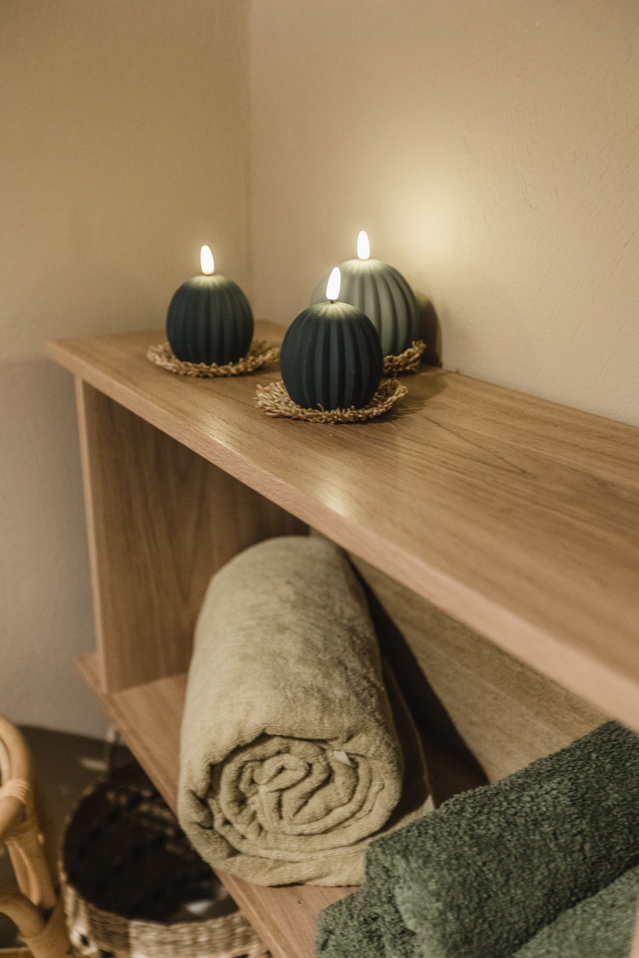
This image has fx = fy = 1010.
the woven raffia coaster located at <291, 410> real-world length (centimeters): 11.1
the dark green ball candle located at <331, 356> grasp width (centimeters): 7.4
breadth of the green terry towel located at <290, 723> (centimeters): 18.1
true width of the wooden shelf side panel located at <157, 538> (centimeters): 25.9
